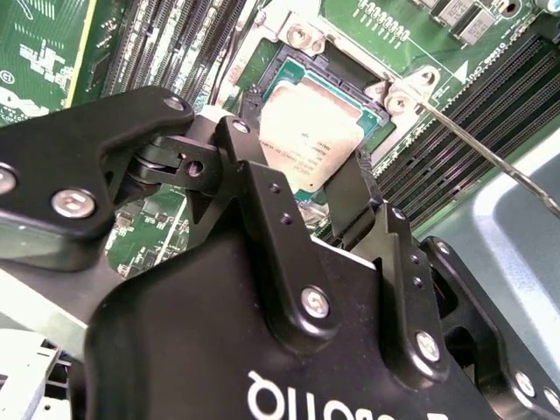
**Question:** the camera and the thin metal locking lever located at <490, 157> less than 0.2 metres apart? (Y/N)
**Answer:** Y

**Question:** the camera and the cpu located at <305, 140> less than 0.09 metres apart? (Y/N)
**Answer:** N

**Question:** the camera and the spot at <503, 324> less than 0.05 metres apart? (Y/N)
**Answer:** N

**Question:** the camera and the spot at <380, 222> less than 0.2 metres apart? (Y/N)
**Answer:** Y

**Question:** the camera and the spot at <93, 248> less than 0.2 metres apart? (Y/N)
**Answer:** Y

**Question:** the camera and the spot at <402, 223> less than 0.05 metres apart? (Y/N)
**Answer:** N

